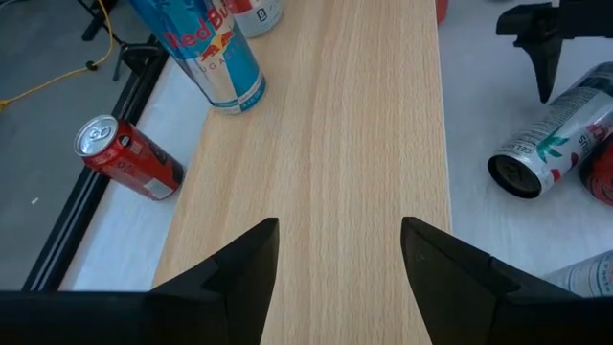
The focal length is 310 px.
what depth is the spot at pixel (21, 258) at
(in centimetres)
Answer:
156 cm
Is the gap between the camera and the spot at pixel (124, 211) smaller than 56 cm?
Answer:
yes
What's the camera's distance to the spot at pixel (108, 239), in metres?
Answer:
0.42 m
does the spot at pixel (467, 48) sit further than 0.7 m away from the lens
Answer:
no
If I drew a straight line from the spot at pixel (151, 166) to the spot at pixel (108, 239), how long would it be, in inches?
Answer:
5 in
